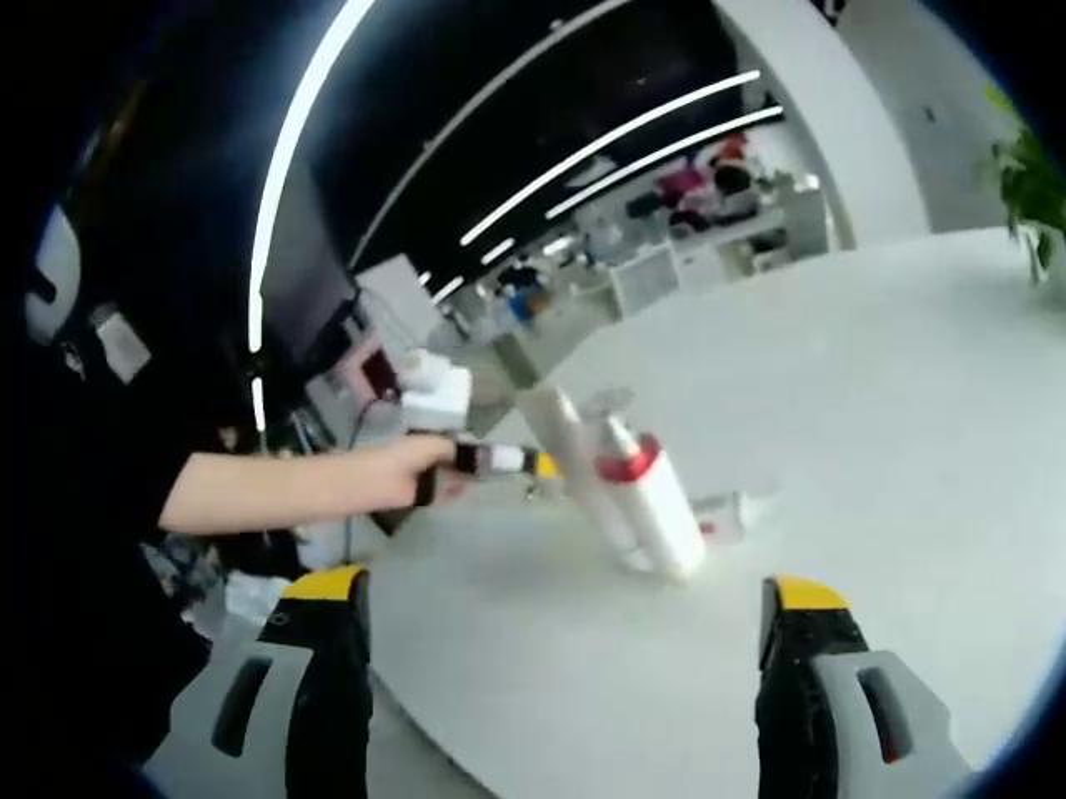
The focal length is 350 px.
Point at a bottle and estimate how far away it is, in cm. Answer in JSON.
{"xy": [635, 470], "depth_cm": 21.5}
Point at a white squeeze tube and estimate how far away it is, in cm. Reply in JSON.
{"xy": [550, 411], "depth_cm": 23.8}
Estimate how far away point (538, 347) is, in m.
3.15
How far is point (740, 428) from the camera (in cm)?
37.8
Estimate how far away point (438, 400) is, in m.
0.32
